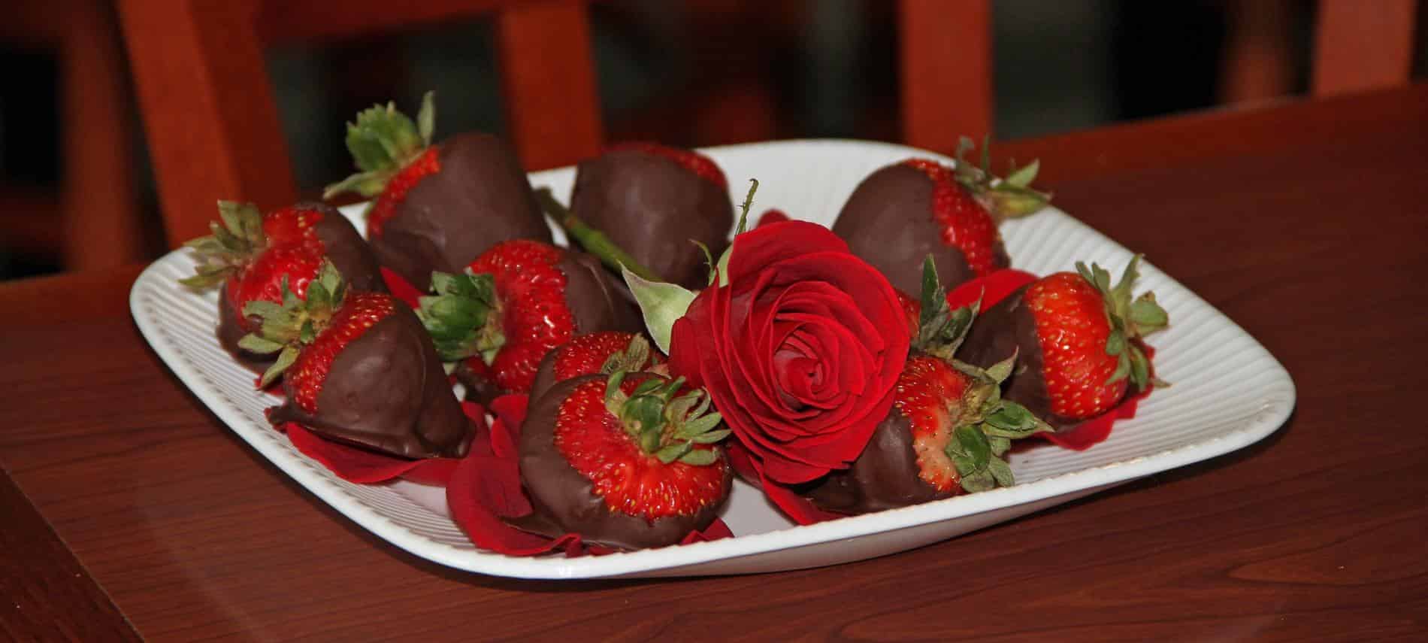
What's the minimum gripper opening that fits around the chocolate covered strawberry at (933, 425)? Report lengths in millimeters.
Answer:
34 millimeters.
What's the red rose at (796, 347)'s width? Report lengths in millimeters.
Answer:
58 millimeters.
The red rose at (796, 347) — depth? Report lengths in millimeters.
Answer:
540 millimeters.
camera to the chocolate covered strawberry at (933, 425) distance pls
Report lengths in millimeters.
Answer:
550 millimeters.
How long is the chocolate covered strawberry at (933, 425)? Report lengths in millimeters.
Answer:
53 millimeters.
